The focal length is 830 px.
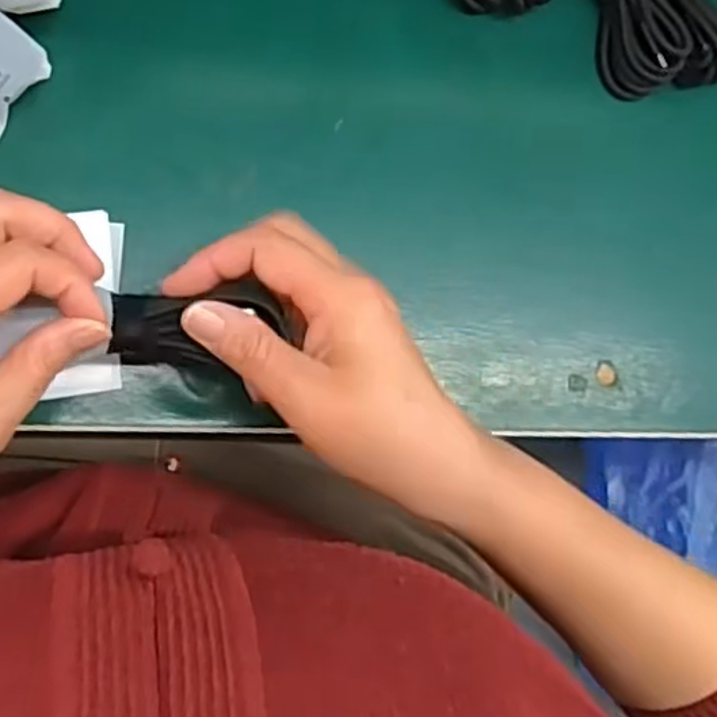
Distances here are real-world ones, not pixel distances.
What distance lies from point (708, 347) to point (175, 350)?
0.926 ft

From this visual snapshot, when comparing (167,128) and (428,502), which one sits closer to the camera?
(428,502)

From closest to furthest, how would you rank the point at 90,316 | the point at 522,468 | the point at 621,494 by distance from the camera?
the point at 90,316, the point at 522,468, the point at 621,494

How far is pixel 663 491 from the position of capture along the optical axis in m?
1.078

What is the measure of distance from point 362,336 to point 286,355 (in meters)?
0.029

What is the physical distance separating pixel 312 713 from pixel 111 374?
185 millimetres

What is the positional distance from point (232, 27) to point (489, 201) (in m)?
0.157

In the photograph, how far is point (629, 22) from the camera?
1.427ft

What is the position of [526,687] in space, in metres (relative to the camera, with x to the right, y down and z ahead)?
(0.042, 0.086, 0.251)

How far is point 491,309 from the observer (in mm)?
422

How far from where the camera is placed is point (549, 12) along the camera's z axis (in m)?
0.440

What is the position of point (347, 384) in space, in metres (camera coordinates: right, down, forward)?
(-0.006, 0.008, 0.304)

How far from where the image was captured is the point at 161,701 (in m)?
0.219

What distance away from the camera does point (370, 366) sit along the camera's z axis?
302 mm

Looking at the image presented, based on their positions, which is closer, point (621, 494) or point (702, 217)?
point (702, 217)

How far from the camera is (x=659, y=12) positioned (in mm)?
436

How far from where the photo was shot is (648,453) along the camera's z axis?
1096mm

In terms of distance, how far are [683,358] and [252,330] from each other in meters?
0.244

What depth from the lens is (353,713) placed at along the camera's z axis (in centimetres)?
23.0

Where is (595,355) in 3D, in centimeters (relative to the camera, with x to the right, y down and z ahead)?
(11.2, -0.5, 43.7)

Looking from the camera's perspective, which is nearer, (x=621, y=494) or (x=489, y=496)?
(x=489, y=496)

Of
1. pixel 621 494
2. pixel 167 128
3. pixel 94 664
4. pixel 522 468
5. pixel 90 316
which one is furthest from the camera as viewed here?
pixel 621 494

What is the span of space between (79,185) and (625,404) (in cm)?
28.5
